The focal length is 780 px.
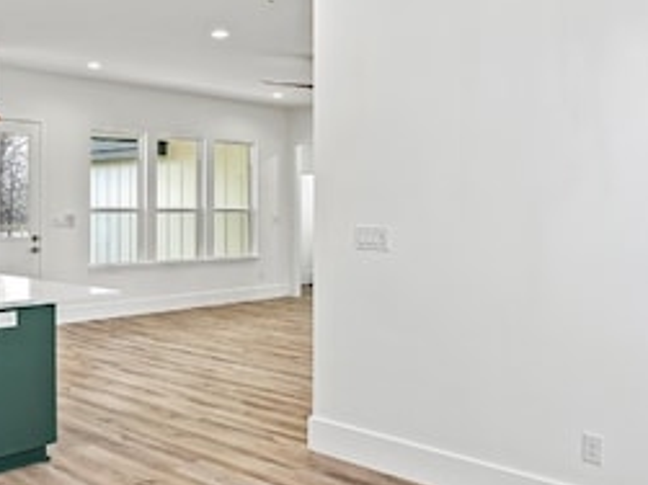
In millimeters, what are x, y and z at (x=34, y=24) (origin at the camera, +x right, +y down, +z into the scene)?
(-2410, -1815, 6162)

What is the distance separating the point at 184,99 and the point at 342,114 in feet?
19.9

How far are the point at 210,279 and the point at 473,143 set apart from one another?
7.03 meters

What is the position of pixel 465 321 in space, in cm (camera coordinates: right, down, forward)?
(62, 35, 362)

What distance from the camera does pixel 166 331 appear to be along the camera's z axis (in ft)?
26.5

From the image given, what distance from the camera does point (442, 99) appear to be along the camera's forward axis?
366 centimetres

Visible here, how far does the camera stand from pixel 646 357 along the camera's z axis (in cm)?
315

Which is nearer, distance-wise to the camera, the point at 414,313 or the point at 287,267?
the point at 414,313

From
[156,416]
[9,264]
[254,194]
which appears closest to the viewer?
[156,416]

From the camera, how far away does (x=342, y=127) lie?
4.03 m

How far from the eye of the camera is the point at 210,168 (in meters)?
10.1

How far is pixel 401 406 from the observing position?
3.85m

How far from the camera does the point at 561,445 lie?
3.36 metres

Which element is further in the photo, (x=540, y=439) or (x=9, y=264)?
(x=9, y=264)

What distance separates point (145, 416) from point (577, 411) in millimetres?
2629

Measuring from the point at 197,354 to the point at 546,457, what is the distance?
4.01 m

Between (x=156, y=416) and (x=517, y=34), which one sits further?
(x=156, y=416)

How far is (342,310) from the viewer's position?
4066 mm

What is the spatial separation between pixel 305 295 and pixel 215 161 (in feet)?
8.72

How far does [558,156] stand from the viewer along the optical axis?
332 centimetres

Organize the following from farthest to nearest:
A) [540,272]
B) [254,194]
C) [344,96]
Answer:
[254,194]
[344,96]
[540,272]

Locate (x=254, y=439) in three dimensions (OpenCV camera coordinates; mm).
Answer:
(-408, 1103, 4384)

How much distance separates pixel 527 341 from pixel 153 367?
12.0ft
